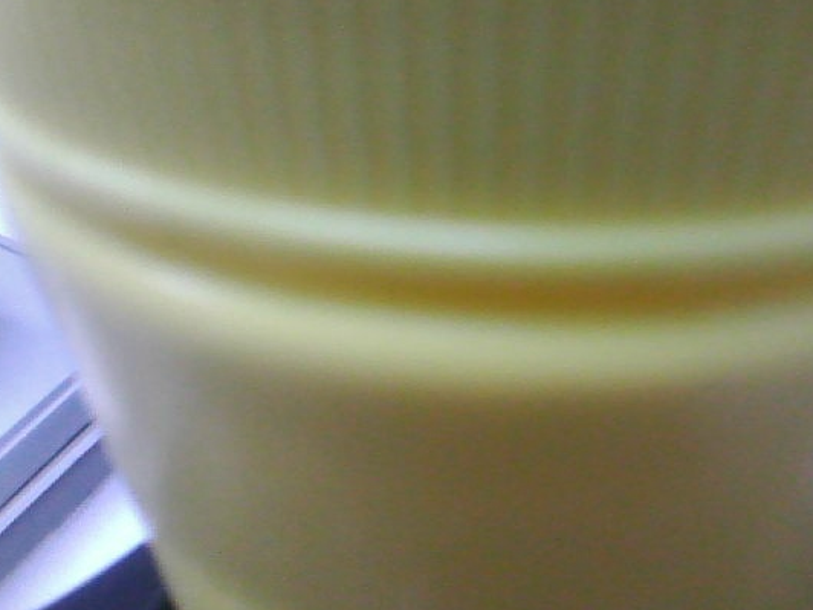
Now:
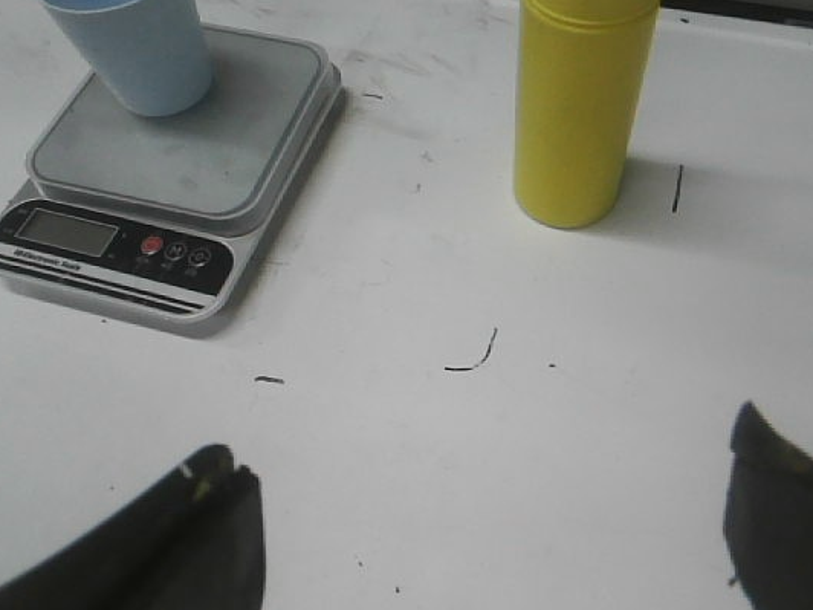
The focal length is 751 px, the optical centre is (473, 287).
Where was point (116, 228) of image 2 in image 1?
out of view
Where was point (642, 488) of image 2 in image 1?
out of view
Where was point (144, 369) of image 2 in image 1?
out of view
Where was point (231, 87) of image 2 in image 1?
out of view
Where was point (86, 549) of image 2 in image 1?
on the gripper
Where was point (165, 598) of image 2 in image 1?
on the gripper
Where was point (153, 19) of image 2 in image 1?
out of view
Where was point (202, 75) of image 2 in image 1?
out of view
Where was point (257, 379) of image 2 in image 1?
out of view
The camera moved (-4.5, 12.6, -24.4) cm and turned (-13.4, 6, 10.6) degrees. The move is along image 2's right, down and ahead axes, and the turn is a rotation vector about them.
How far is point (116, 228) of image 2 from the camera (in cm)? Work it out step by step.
In image 1: out of view, so can't triangulate
Depth ≈ 42.2 cm
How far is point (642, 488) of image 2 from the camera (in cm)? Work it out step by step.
In image 1: out of view, so can't triangulate
Depth ≈ 36.0 cm
